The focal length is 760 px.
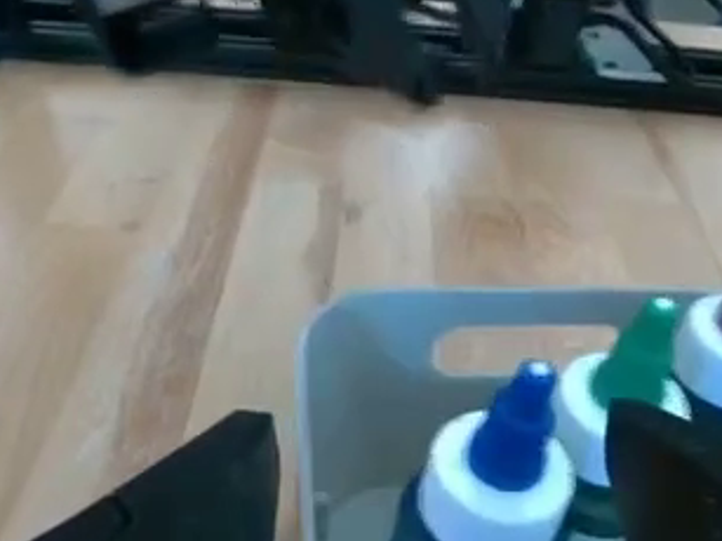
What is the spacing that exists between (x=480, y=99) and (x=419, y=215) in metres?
0.152

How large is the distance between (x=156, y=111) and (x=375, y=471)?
300 millimetres

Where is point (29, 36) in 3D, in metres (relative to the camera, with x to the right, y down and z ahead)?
(-0.214, -0.150, 0.497)

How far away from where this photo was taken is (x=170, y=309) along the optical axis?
32.0 centimetres

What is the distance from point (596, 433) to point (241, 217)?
255mm

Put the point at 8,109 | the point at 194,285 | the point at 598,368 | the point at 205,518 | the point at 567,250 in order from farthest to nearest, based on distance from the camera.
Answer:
the point at 8,109 > the point at 567,250 > the point at 194,285 > the point at 598,368 > the point at 205,518

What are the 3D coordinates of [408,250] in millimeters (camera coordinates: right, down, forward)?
(22, -9, 364)

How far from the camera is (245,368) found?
29.5 cm

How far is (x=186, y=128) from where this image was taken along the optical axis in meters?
0.448

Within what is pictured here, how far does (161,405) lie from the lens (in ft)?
0.909

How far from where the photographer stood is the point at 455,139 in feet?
1.502

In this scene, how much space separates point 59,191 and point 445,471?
1.000 ft

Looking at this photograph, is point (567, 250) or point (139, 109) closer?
point (567, 250)

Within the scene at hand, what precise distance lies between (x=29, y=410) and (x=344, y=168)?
215 mm

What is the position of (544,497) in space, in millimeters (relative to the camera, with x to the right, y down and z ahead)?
(34, 42, 138)

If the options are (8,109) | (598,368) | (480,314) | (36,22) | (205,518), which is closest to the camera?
(205,518)

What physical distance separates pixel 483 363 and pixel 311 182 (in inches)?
6.06

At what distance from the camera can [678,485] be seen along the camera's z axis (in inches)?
3.34

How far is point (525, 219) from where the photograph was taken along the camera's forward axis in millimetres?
394

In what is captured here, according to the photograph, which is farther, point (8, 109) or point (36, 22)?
point (36, 22)

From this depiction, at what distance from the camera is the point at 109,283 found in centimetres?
33.0

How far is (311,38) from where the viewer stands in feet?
0.723

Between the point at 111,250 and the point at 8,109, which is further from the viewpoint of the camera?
the point at 8,109
